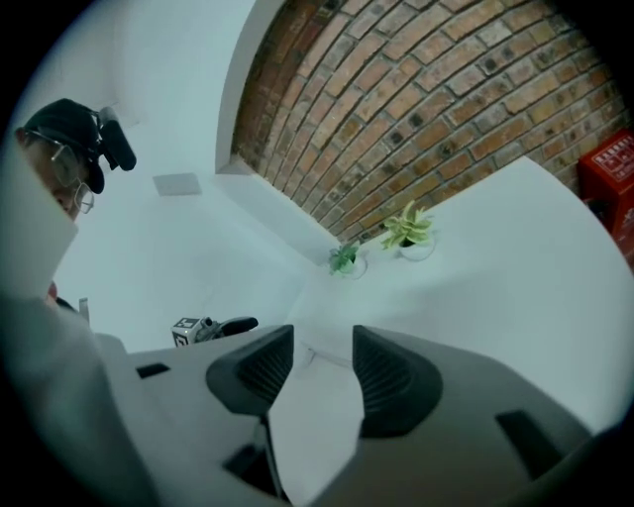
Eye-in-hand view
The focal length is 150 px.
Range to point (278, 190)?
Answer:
70.8 cm
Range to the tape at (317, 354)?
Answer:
30.0 cm
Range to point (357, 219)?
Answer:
65.3 cm
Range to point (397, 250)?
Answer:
30.9 cm
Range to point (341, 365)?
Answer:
23.2 cm
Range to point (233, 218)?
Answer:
68.3 cm
